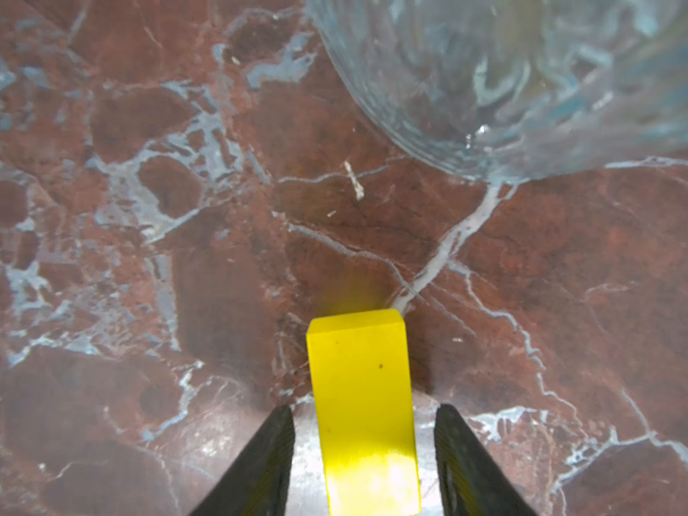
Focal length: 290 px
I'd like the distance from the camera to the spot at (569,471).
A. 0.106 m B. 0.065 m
A
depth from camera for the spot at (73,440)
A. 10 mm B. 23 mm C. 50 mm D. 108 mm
D
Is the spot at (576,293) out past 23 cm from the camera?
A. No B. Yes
A
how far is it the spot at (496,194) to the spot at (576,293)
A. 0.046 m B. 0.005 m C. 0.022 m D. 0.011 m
A
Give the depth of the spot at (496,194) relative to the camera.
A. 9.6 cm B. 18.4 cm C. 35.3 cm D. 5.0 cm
A
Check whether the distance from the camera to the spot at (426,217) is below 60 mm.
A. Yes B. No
B
